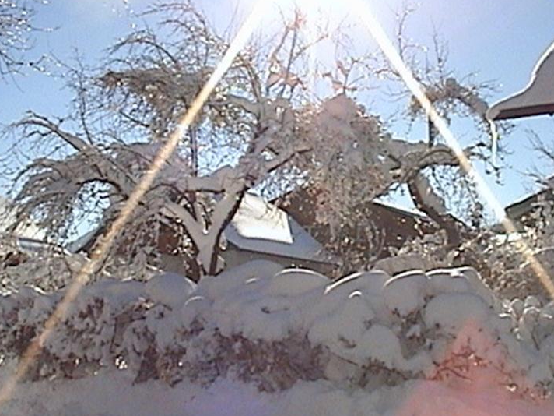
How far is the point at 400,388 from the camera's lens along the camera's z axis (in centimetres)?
830

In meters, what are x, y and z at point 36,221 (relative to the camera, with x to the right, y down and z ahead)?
(-3.94, 0.22, 14.28)

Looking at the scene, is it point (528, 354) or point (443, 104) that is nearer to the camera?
point (528, 354)

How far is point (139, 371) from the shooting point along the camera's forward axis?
10.3 meters

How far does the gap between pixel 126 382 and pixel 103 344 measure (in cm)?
71

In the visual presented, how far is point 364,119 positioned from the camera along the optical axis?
13.8m

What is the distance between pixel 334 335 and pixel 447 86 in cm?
997

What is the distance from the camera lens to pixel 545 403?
8.06 metres

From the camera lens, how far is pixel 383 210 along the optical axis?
70.9ft

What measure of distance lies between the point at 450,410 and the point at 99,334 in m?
4.83

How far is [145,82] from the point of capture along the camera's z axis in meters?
14.5

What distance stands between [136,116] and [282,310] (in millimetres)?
6521

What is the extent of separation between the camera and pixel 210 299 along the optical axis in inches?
397

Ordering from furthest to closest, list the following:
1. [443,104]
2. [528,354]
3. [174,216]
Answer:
[443,104] → [174,216] → [528,354]

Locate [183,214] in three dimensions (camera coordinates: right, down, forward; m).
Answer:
(-1.57, 0.11, 14.65)

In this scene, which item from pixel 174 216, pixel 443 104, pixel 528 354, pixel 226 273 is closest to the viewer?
pixel 528 354

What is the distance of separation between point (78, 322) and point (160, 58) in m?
5.39

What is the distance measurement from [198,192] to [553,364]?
773 centimetres

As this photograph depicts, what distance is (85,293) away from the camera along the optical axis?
11249 mm

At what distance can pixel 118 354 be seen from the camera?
35.3 ft

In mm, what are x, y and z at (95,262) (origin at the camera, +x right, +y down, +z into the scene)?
(-2949, 877, 14125)

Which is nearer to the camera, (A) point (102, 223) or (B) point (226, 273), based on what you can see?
(B) point (226, 273)

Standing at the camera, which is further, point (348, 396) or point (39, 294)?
point (39, 294)
